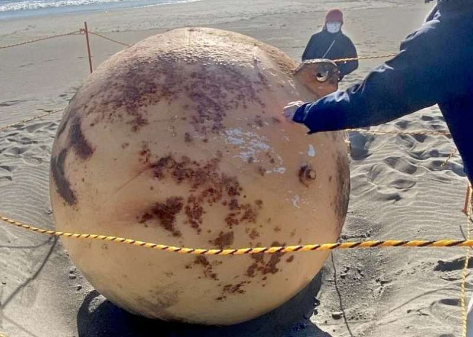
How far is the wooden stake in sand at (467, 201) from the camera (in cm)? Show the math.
Endpoints: (470, 185), (465, 214)
Actual size ~ 21.1 cm
Size in pixels = sqrt((470 - 465)**2 + (214 - 185)**2) = 29 px
Focal length ~ 560 px
Distance from the camera = focal length * actual size / size in pixels = 560 * 21.1 / 29 = 407.4 cm
